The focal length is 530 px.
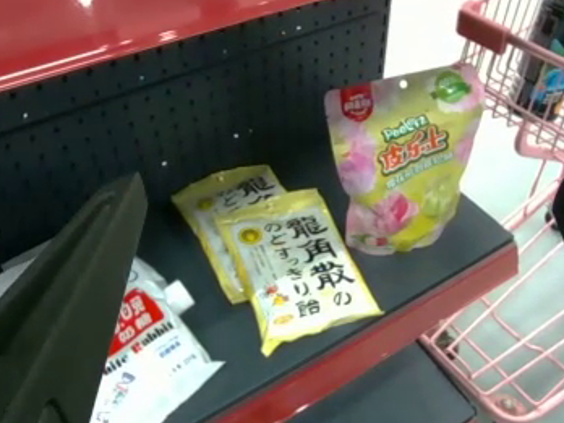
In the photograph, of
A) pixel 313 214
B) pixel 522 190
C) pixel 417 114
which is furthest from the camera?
pixel 522 190

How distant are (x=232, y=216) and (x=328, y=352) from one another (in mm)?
195

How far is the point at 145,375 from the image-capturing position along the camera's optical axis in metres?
0.493

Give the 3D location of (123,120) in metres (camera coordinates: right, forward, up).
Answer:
(-0.173, 0.599, 0.100)

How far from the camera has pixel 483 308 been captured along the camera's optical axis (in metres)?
1.120

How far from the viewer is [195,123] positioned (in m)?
0.647

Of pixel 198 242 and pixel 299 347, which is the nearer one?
pixel 299 347

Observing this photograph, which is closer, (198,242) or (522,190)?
(198,242)

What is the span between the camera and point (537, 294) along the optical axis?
1.138 metres

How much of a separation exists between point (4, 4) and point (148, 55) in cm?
39.5

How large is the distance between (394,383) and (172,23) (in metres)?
0.823

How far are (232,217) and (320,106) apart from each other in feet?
0.697

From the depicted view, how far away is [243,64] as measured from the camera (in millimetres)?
634

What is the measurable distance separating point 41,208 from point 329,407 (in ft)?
1.822

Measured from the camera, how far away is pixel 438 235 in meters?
0.621

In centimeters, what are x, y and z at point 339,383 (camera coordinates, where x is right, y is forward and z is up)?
(6.0, 54.8, -17.8)

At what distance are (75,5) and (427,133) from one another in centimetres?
40.5

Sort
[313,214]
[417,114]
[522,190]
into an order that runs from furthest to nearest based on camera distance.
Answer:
[522,190]
[313,214]
[417,114]

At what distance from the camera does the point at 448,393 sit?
897 millimetres

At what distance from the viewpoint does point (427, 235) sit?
0.607m

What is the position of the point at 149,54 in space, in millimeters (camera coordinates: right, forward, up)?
(-138, 573, 166)

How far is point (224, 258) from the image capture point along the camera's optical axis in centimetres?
59.6

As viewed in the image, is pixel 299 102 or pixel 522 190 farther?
pixel 522 190
